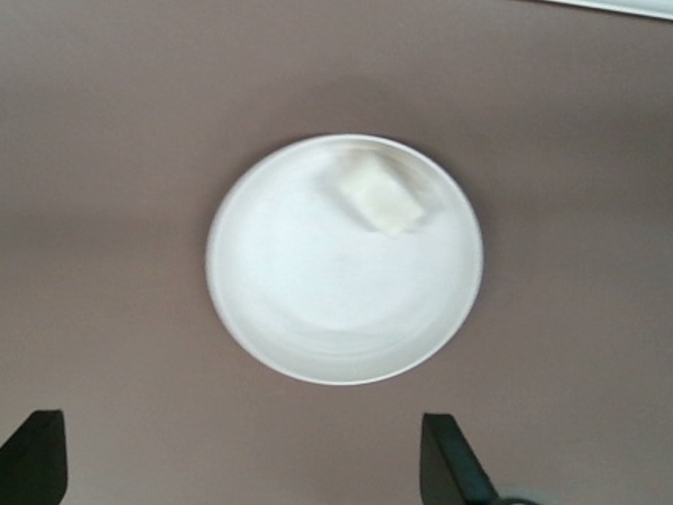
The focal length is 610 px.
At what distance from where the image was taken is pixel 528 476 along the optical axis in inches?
21.90

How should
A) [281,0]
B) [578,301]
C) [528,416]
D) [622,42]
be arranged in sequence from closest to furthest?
[281,0]
[622,42]
[578,301]
[528,416]

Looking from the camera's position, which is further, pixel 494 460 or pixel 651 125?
pixel 494 460

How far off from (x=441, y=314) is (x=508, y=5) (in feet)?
0.744

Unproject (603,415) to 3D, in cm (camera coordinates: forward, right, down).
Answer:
(53.6, 22.3, 13.6)

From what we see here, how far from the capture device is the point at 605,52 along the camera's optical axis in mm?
422

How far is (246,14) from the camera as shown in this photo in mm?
396

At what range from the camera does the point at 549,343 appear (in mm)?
507

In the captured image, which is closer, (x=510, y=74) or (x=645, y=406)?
(x=510, y=74)

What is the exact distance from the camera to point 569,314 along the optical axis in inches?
19.59

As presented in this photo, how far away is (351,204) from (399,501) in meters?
0.285

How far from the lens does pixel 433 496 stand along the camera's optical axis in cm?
14.3

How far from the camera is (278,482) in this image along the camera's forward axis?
21.52 inches

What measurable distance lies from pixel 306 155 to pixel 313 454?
269mm

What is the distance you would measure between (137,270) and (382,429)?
0.247 m

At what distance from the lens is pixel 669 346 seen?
51.4 centimetres

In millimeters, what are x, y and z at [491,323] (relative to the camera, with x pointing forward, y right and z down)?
(497, 122, 56)

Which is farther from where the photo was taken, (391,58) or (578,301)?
(578,301)

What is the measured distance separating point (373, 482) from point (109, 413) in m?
0.239

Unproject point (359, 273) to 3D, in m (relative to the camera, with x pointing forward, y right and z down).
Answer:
(0.471, 0.016, 0.016)

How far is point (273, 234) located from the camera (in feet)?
1.487

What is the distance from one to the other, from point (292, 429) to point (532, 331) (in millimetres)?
215

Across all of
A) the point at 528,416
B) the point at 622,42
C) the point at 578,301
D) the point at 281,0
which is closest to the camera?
the point at 281,0
